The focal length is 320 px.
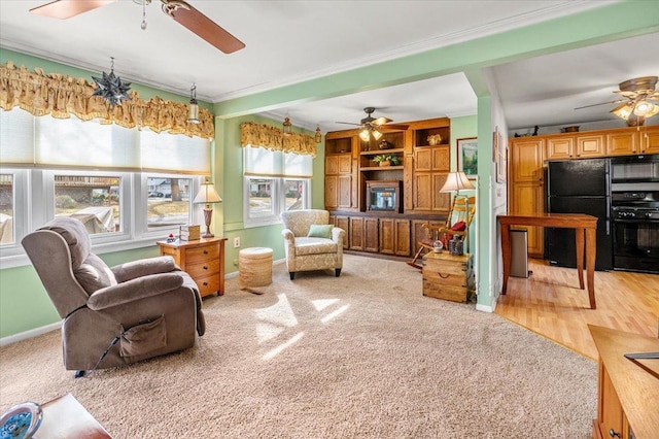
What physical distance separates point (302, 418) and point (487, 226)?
2.59 meters

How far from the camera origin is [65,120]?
2.99m

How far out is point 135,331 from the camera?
7.15ft

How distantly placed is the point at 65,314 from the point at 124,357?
0.47 metres

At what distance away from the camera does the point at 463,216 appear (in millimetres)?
4629

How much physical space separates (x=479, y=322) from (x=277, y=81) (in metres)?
3.25

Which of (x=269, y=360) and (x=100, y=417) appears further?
(x=269, y=360)

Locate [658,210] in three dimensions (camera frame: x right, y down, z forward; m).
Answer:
(4.58, -0.12, 4.48)

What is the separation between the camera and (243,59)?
3057 mm

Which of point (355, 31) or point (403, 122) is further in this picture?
point (403, 122)

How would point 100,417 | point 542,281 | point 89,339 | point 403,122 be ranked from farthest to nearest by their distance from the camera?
1. point 403,122
2. point 542,281
3. point 89,339
4. point 100,417

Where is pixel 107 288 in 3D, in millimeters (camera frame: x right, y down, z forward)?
(-1495, 461, 2170)

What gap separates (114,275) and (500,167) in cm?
452

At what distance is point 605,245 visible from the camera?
15.9ft

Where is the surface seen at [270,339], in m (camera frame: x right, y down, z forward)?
(-0.49, 0.99, 2.65)

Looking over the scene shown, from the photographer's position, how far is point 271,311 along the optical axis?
129 inches

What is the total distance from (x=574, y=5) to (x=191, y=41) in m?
2.83

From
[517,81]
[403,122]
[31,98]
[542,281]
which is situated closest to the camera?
[31,98]

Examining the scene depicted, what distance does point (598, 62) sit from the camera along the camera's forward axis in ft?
10.1

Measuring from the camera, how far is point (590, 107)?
453 centimetres

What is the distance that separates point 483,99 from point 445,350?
2475 millimetres

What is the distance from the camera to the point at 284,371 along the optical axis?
7.14 ft

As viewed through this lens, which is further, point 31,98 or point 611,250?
point 611,250
